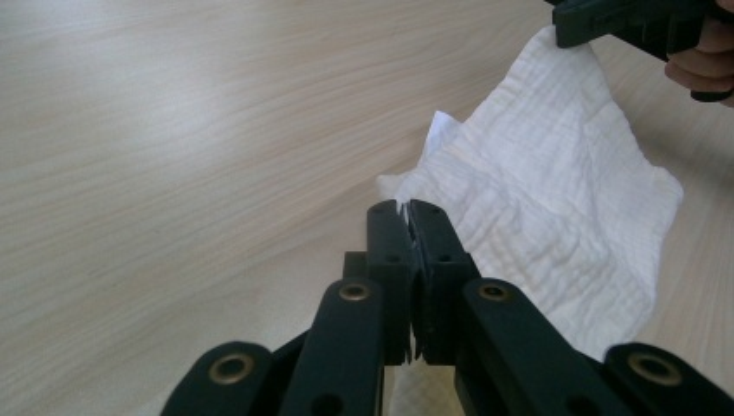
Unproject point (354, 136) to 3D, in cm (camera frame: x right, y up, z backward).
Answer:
(-0.9, 4.9, -25.3)

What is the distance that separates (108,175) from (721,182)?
44.3 centimetres

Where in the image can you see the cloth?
(554,191)

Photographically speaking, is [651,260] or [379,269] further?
[651,260]

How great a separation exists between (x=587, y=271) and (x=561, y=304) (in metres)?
0.029

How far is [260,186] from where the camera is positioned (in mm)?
209

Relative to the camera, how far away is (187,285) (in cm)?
16.5

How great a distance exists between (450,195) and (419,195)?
0.017 metres

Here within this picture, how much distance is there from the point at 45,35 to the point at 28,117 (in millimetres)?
91

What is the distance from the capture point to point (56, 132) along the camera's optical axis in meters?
0.205

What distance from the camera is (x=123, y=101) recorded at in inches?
9.06

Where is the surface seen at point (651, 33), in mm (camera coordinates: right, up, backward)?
(195, 120, -255)

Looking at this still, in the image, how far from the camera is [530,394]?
48mm

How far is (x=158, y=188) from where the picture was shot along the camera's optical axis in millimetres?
194

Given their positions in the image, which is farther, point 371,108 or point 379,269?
point 371,108

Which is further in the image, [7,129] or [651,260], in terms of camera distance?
[651,260]

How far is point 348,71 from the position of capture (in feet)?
0.999

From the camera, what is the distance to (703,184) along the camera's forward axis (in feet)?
0.995
